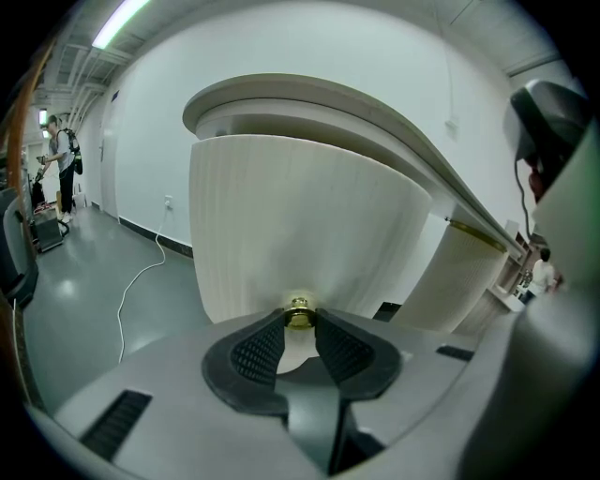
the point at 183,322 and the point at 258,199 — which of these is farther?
the point at 183,322

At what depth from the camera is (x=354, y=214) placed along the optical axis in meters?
0.10

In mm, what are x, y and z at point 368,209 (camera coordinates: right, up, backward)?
(52, 22, -100)

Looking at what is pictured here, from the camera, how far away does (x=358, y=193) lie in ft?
0.32

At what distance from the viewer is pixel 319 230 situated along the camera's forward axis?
0.342 ft

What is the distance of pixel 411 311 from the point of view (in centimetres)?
52.2

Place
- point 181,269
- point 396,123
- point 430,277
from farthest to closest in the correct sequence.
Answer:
point 181,269 → point 430,277 → point 396,123

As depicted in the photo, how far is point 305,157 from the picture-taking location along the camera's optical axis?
8.9cm

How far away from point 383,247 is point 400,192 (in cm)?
4.8

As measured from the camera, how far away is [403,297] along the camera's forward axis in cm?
79.5

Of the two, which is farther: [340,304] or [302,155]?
[340,304]

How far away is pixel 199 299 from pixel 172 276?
31.0 cm

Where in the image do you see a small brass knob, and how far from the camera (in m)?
[300, 315], 0.103 m

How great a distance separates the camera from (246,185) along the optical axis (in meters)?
0.10

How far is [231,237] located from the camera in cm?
11.2

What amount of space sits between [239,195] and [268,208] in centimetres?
2.6

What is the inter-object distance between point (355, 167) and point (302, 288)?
0.10 metres

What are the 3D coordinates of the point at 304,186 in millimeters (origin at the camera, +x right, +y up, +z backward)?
(3, 37, -96)
